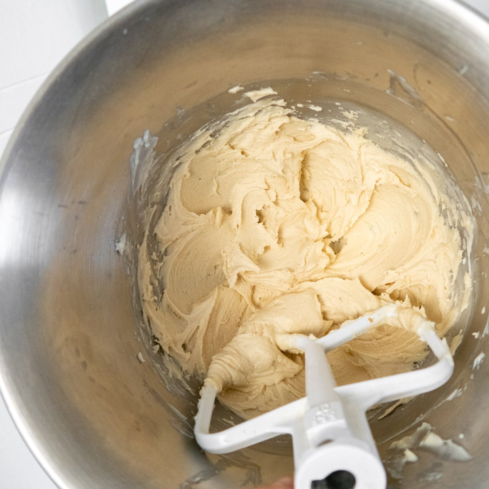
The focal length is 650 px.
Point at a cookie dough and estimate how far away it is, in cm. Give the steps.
Pixel: (295, 252)
Endpoints: (138, 276), (468, 230)
Apparent size = √((468 − 138)² + (276 − 230)²) = 333 px
Physical size ≈ 16.0 cm
Depth = focal length × physical size ÷ apparent size = 650 × 16.0 ÷ 333 = 31.2 cm
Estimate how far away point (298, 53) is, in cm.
25.4
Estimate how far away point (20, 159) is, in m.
0.236
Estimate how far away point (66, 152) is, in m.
0.241
